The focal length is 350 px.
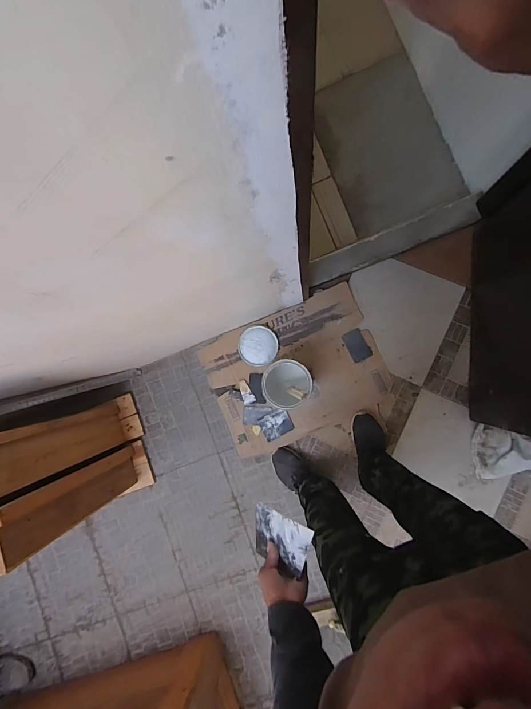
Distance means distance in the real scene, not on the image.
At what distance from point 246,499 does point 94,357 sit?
31.77 inches

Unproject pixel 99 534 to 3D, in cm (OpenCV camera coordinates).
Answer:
(-72.8, 78.8, 153.1)

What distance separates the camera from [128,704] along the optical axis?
4.127 feet

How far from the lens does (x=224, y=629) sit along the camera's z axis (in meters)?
1.47

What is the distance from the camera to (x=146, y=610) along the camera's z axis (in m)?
1.49

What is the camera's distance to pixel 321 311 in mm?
1391

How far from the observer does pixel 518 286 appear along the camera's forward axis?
1088mm

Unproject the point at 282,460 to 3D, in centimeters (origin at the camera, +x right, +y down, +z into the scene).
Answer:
(6.5, 40.6, 134.5)

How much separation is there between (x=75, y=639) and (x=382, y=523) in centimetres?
144.1

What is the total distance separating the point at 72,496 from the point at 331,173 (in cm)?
159.9

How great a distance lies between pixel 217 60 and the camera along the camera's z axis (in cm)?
27.8

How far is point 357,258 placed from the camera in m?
1.39

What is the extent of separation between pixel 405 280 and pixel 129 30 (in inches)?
51.63

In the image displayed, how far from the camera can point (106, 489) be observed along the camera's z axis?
1.24m

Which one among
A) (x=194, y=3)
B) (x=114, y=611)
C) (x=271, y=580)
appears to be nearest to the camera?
(x=194, y=3)

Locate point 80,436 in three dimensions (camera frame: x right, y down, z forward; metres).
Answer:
(-0.614, 0.271, 1.161)

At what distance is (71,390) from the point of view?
4.333ft

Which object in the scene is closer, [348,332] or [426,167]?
[348,332]

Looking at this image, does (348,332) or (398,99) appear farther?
(398,99)

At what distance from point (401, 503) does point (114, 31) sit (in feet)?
3.41

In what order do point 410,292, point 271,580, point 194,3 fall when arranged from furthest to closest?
point 410,292 > point 271,580 > point 194,3

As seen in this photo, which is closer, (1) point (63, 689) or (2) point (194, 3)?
(2) point (194, 3)

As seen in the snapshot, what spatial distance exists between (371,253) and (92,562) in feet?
5.81
